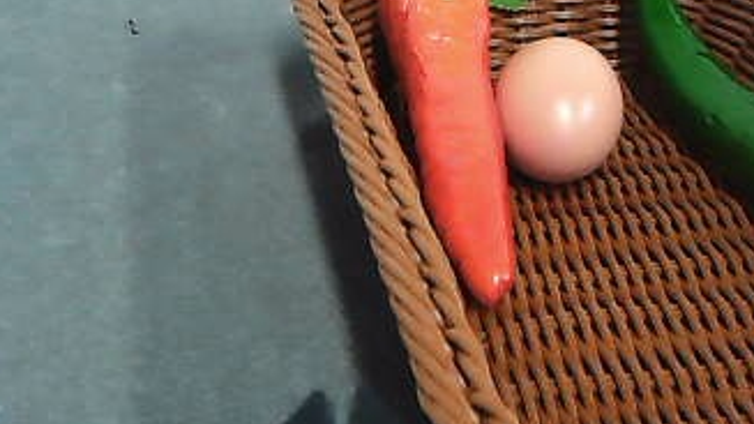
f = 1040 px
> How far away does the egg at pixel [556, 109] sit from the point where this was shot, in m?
0.335 m
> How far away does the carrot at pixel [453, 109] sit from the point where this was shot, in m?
0.330 m
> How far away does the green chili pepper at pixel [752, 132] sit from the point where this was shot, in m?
0.342 m
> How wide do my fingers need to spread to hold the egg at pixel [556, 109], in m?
0.042 m
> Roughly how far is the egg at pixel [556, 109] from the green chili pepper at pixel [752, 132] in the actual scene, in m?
0.065 m
